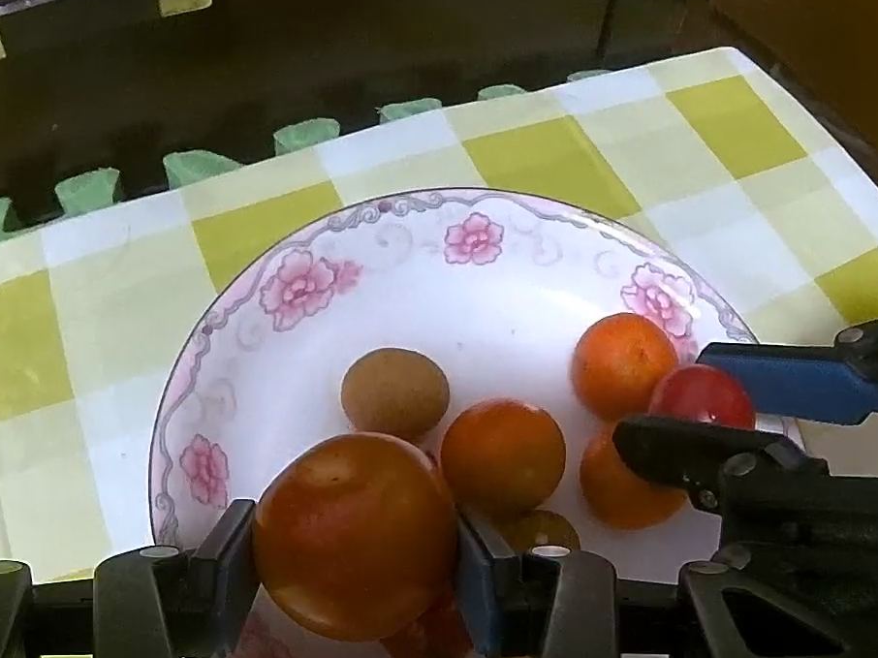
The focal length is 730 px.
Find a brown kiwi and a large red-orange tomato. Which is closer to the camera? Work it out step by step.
Brown kiwi: pixel (396, 391), depth ≈ 19.7 cm
Large red-orange tomato: pixel (356, 537), depth ≈ 12.6 cm
Compare the depths: 12.6 < 19.7
Answer: large red-orange tomato
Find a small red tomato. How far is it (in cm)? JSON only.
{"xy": [702, 398], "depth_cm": 16.5}
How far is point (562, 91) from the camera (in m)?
0.305
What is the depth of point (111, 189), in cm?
27.0
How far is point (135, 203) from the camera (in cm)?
26.5
